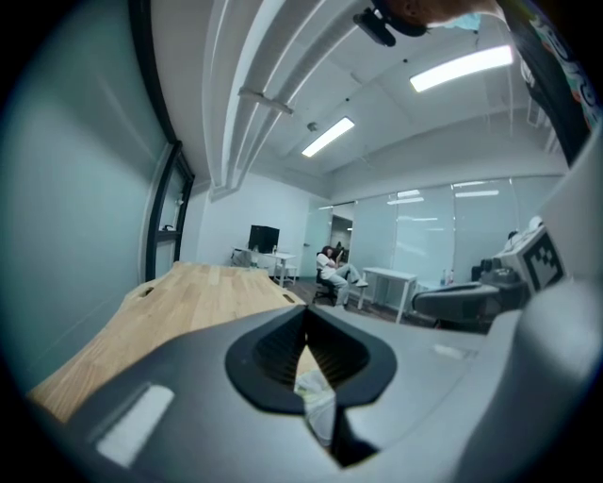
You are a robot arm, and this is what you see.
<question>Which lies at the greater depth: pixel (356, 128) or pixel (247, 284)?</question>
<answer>Pixel (356, 128)</answer>
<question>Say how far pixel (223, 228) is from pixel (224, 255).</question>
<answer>1.9 feet</answer>
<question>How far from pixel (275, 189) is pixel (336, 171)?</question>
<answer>7.4 feet</answer>
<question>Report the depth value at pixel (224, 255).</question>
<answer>9.6 feet</answer>
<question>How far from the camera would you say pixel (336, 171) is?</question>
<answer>14.6 feet</answer>
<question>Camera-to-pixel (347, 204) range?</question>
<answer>13.3 feet</answer>
